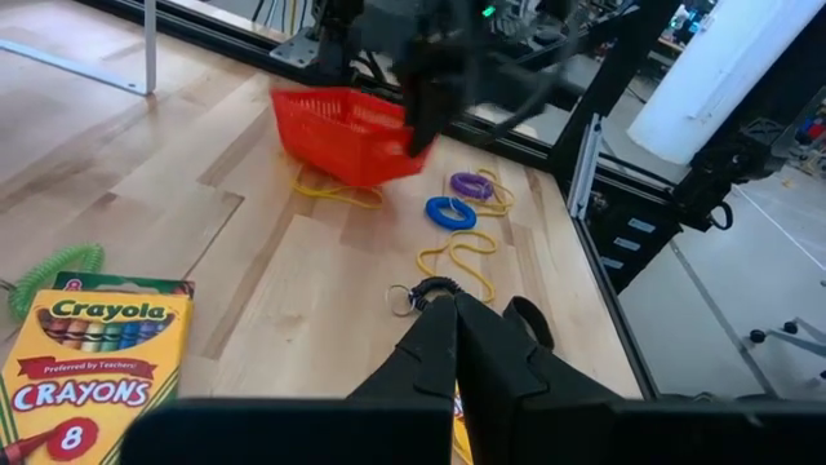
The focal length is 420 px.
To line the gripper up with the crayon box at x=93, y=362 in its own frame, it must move 7.3 centimeters down.
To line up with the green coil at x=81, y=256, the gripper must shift left.
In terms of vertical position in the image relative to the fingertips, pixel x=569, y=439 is further down.
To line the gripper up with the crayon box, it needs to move 17.1 centimeters left.
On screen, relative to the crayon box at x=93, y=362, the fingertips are higher.
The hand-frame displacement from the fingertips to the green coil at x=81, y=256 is 22.0 centimeters left, 4.4 centimeters down and 14.1 centimeters forward.
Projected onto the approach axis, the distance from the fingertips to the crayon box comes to 7.4 centimeters.
